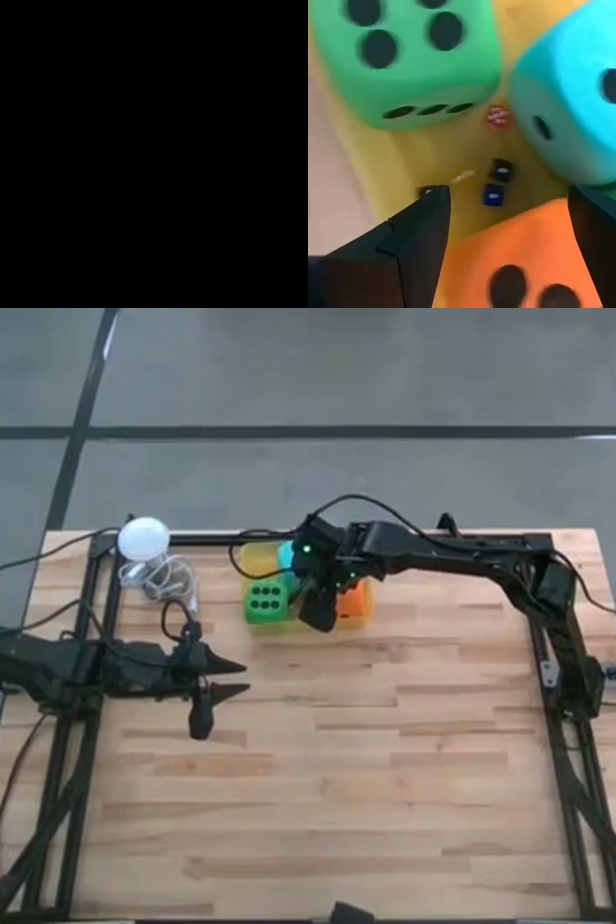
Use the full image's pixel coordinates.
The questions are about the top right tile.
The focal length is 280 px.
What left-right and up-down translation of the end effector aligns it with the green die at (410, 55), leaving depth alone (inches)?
Left: 1.7 inches, up: 2.1 inches

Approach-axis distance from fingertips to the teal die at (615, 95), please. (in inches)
1.1 inches

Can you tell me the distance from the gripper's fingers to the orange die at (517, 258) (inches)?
0.9 inches

